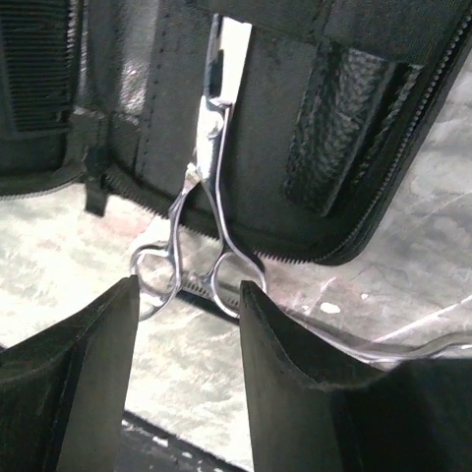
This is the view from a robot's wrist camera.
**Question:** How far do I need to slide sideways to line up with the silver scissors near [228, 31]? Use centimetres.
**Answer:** 1.3 centimetres to the right.

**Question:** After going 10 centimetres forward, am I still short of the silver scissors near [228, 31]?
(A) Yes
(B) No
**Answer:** B

